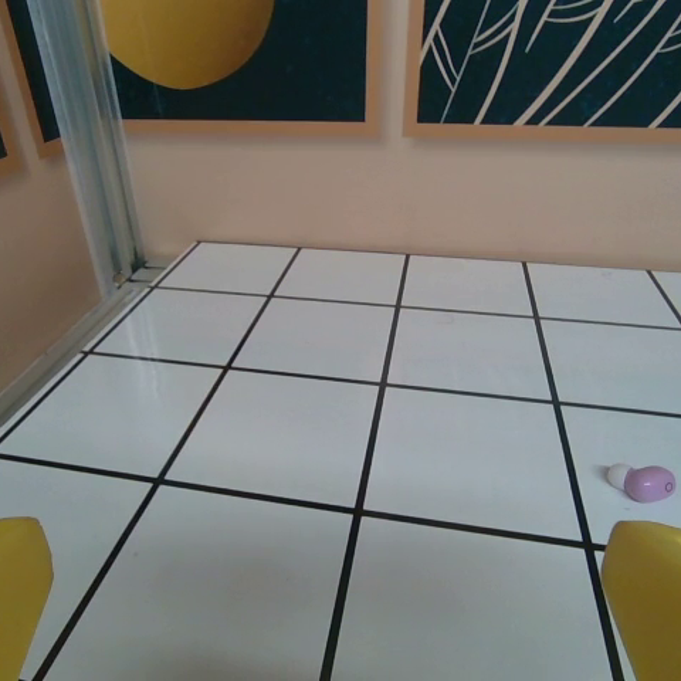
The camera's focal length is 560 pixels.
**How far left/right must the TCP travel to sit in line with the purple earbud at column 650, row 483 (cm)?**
Right: 14.9cm.

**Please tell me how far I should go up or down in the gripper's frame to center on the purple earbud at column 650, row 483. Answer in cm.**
Down: 9.7cm.

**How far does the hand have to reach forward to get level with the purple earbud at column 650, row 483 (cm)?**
About 13.0cm.

